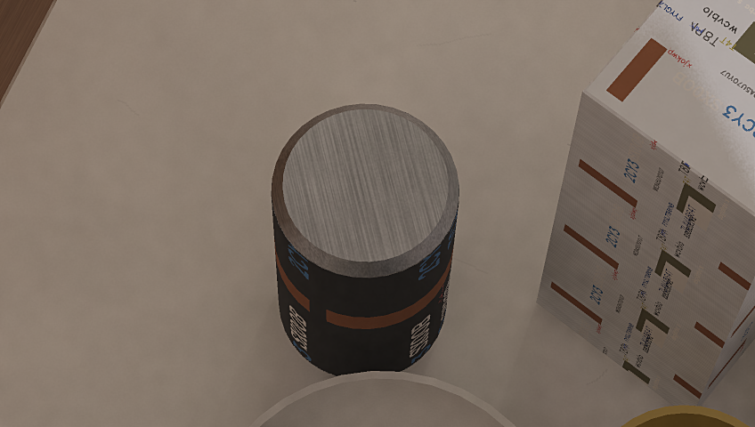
Prompt: Which is nearer in depth, the spot at [471, 167] or the can near [363, 237]?
Response: The can near [363, 237]

Prompt: Compute the depth of the spot at [336, 404] in camera coordinates. Measure in inches.
Response: 35.7 in

Prompt: How far is the spot at [613, 182] from me, looking through this camera in inches?
Response: 32.0 in

Prompt: More than 24 in between the camera and the spot at [691, 367]? Yes or no?
Response: Yes

Prompt: Depth of the spot at [502, 372] from the viewer in inches?
Response: 37.2 in

